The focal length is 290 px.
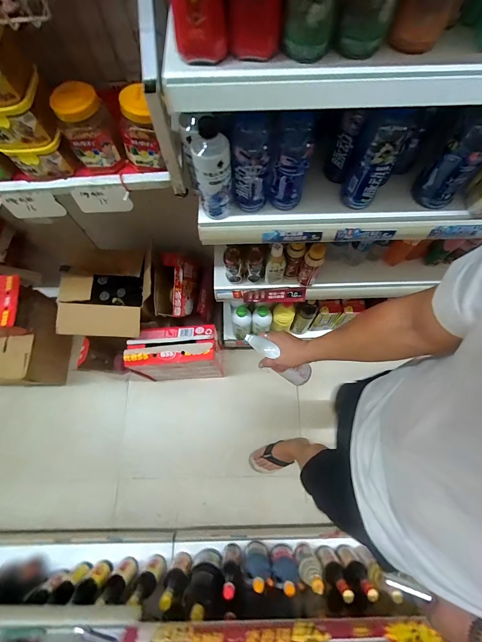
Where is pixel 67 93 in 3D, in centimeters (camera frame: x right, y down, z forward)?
(-27.2, -35.8, 44.9)

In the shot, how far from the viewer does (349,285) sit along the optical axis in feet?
2.974

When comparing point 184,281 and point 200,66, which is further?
point 184,281

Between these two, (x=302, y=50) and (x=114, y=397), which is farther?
(x=114, y=397)

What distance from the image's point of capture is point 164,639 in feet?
2.055

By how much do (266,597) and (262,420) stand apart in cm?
57.9

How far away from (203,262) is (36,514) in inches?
48.89

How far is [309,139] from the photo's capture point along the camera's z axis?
1.596 ft

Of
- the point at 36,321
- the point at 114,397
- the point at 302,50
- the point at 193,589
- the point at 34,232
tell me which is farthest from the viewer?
the point at 114,397

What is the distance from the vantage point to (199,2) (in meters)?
0.302

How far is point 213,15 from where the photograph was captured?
0.317 meters

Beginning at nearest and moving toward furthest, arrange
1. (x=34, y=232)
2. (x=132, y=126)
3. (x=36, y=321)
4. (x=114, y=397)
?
1. (x=132, y=126)
2. (x=34, y=232)
3. (x=36, y=321)
4. (x=114, y=397)

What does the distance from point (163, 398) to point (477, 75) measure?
1355 mm

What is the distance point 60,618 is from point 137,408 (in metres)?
0.704

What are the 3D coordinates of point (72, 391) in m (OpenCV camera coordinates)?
(-0.793, 0.334, 1.346)

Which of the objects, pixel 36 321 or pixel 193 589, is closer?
pixel 193 589

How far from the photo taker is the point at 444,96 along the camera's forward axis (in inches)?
14.08

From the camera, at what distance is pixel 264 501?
3.933 ft

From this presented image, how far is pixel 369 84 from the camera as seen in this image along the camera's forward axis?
354 mm

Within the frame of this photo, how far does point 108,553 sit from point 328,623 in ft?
2.586

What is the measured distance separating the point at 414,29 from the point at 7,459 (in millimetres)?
1852

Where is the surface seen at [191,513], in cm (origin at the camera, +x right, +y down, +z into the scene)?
(-20.3, 78.7, 117.0)

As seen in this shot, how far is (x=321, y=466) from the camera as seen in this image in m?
0.792
